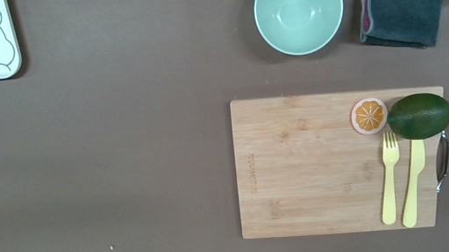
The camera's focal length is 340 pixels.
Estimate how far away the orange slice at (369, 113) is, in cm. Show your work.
Physical span ≈ 5.7 cm
Edge pixels: (369, 97), (369, 133)
Span in pixels = 133 - 97 = 36 px
Depth = focal length × physical span / span in pixels = 340 × 5.7 / 36 = 53.8 cm
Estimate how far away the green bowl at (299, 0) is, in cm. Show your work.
Physical span ≈ 11.9 cm
Edge pixels: (254, 7), (342, 7)
Span in pixels = 342 - 254 = 88 px
Depth = focal length × physical span / span in pixels = 340 × 11.9 / 88 = 46.0 cm
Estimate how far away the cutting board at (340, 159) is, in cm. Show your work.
Physical span ≈ 24.0 cm
Edge pixels: (336, 92), (345, 232)
Span in pixels = √((345 - 336)² + (232 - 92)²) = 140 px
Depth = focal length × physical span / span in pixels = 340 × 24.0 / 140 = 58.3 cm
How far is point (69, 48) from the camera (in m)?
0.531
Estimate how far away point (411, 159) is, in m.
0.547
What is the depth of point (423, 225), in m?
0.580
